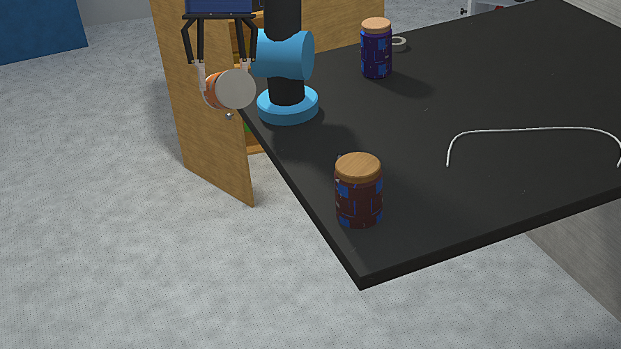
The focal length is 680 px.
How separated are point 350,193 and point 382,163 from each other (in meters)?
0.22

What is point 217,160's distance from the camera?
264.7 centimetres

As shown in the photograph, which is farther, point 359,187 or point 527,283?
point 527,283

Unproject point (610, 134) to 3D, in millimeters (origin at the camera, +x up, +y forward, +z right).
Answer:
(78, 1326, 589)

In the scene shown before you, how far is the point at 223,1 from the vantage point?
1103 millimetres

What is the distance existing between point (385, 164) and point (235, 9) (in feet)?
1.36

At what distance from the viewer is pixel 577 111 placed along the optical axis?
4.626 ft

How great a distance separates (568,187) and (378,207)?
1.166 ft

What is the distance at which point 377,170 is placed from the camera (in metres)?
1.10

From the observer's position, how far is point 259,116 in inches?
57.87

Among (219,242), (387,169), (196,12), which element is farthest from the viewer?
(219,242)

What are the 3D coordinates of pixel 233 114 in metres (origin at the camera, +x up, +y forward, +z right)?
(0.213, 2.395, -0.274)

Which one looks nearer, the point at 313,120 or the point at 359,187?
the point at 359,187

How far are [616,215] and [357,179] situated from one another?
1.17 meters

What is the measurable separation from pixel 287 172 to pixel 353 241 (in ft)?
0.79

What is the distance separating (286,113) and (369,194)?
0.38 meters

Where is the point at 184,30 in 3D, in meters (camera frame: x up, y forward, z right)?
(0.232, 1.090, -0.204)

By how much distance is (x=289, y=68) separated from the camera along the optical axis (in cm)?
136.9

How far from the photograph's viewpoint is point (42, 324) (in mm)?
2198

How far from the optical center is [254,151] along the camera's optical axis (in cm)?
292.6

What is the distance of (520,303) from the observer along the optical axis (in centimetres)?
213.7

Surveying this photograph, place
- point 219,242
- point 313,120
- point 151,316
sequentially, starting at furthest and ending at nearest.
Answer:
point 219,242, point 151,316, point 313,120

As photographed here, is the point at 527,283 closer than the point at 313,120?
No
